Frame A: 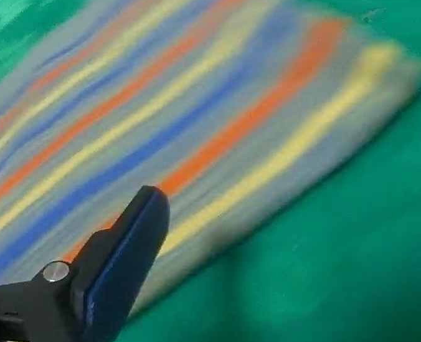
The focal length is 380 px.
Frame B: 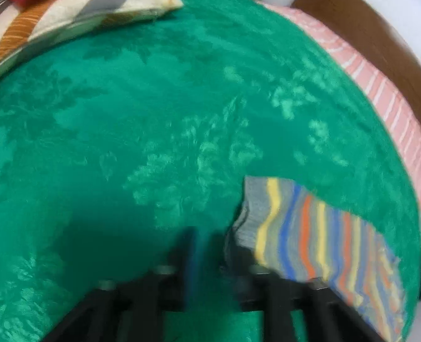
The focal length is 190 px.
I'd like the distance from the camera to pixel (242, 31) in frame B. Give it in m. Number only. 0.30
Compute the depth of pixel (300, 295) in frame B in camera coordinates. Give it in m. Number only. 0.06
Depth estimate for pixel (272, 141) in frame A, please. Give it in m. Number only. 0.16
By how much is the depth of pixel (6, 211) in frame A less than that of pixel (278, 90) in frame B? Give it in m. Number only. 0.03
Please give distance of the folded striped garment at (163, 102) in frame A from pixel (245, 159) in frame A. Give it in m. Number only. 0.06
